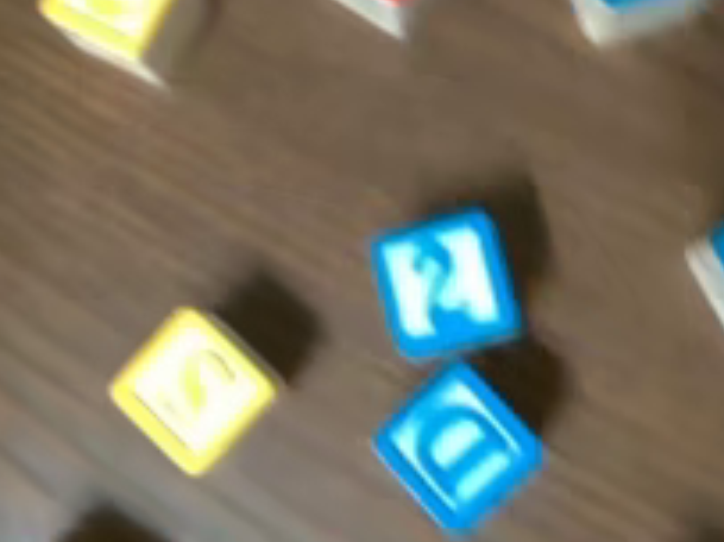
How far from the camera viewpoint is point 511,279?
31.0 cm

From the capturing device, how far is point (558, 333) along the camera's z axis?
1.008ft

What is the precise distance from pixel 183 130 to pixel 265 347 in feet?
0.214

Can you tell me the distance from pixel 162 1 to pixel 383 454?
0.128m

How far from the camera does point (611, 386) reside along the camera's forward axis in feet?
0.999

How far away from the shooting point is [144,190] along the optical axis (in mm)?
321

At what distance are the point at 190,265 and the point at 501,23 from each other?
108mm

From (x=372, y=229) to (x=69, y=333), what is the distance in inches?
3.48

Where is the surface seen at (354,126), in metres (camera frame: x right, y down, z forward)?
(-0.002, -0.040, 0.318)

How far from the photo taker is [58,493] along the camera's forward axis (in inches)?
12.35

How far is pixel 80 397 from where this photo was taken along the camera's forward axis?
31.6 cm

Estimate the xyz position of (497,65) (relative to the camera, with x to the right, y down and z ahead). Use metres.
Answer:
(0.037, -0.056, 0.316)

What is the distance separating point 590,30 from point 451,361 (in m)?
0.097

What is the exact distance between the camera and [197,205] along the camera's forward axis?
320 mm

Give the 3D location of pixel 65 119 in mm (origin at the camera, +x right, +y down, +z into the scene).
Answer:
(-84, -43, 325)

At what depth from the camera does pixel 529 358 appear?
30.7cm

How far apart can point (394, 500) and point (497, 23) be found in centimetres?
13.2

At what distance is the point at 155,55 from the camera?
1.004ft
